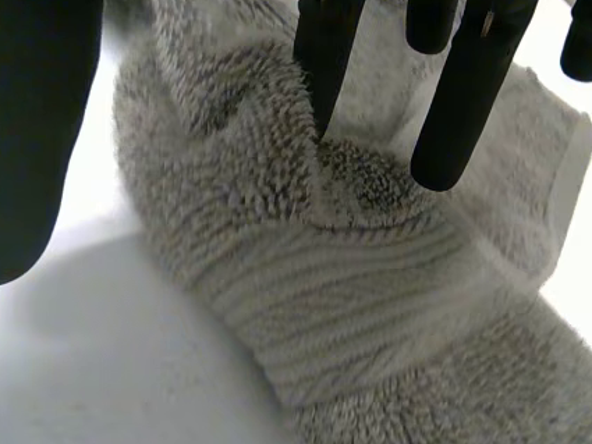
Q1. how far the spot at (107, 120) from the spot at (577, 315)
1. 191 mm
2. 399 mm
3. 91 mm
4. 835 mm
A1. 1.

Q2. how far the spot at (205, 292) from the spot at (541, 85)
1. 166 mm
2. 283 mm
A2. 2.

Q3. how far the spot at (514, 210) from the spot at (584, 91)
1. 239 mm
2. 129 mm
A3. 1.

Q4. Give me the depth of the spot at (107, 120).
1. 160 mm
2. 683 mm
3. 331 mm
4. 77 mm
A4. 1.

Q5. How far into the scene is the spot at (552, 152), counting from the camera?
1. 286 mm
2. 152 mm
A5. 1.

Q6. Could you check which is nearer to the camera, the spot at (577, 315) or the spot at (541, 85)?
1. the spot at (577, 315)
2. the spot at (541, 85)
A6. 1.

